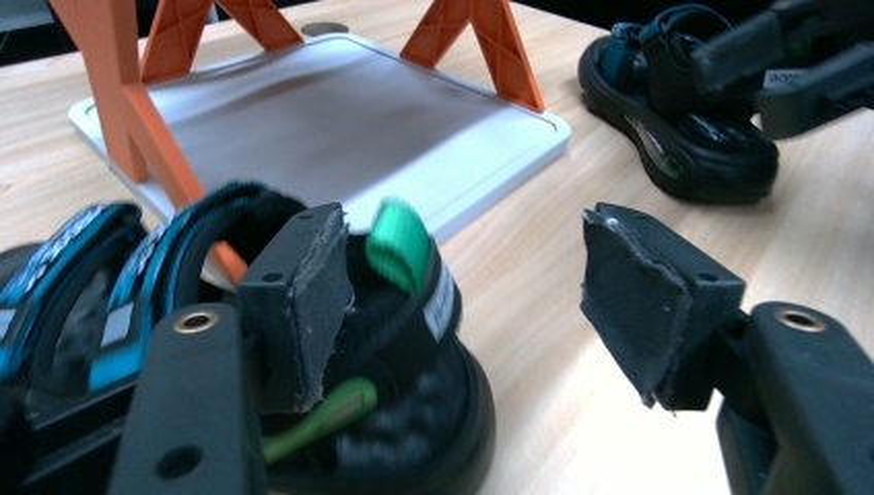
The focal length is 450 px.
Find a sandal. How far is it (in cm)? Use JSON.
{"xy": [708, 155], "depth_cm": 26.4}
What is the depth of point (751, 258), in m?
0.244
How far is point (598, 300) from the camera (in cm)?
10.1
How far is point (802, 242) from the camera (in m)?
0.257
